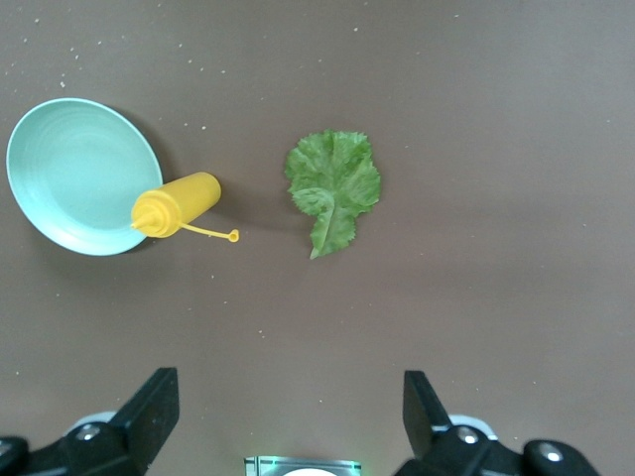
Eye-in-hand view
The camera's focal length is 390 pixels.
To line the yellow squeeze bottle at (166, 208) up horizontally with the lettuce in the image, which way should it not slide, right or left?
left
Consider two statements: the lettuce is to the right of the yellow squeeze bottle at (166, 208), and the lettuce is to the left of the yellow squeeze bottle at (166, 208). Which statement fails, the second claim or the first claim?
the second claim
